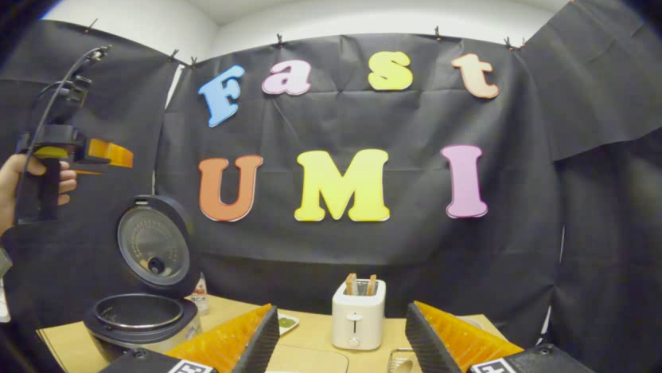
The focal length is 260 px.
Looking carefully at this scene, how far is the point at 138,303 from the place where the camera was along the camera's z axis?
35.9cm

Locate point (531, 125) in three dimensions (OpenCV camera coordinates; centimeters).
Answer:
(88.0, -33.5, 84.9)

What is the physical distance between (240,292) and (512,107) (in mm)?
1514

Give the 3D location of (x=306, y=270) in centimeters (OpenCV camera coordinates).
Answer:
(-9.4, 36.1, 92.0)

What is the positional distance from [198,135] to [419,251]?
3.807 feet

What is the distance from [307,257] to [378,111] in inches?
28.79

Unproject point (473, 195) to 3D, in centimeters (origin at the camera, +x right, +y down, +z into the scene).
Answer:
(53.2, 2.9, 85.3)

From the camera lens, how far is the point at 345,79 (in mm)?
1092

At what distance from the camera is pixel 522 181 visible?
32.18 inches

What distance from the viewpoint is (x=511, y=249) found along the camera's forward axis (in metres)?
0.779

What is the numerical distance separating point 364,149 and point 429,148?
257 mm

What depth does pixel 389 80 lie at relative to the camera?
105.9 cm

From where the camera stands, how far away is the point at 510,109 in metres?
0.890

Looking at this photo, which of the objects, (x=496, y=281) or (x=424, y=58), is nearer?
(x=496, y=281)

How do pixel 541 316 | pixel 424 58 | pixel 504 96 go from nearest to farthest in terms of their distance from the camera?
1. pixel 541 316
2. pixel 504 96
3. pixel 424 58

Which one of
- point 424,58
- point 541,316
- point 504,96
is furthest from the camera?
point 424,58

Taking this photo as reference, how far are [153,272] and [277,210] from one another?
592 mm

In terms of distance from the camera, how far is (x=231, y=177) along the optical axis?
3.515 feet

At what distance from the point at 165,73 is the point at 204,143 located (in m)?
0.683

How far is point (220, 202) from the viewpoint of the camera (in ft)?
3.453

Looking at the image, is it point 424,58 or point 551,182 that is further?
point 424,58

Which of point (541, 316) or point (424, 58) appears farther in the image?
point (424, 58)

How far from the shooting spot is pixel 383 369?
41.4 centimetres
